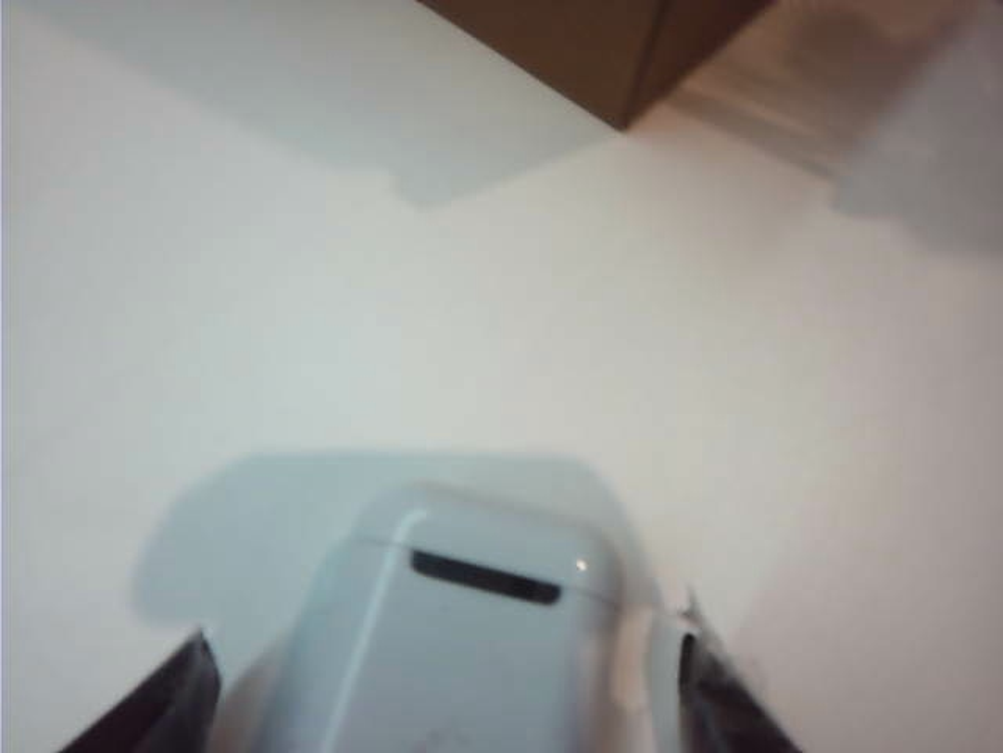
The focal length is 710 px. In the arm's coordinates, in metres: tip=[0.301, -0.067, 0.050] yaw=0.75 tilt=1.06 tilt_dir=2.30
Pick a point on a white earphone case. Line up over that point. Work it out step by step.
White earphone case: pixel (447, 643)
Spot straight below the gripper: (447, 673)
Offset right in the picture ≈ 0.001 m
Offset up in the picture ≈ 0.004 m
Picture right, in the arm's axes = (cos(yaw), sin(yaw)) = (cos(0.75), sin(0.75)) = (0.732, 0.682)
Picture up, in the arm's axes = (-sin(yaw), cos(yaw)) = (-0.682, 0.732)
Move = offset right · picture right + offset up · picture up = 0.001 · (0.732, 0.682) + 0.004 · (-0.682, 0.732) = (-0.002, 0.004) m
New position = tip + move = (0.301, -0.067) + (-0.002, 0.004) = (0.299, -0.063) m
Distance to move = √((-0.002)² + 0.004²) = 0.004 m
Already lined up (within 0.02 m)? 0.004 < 0.02, so yes
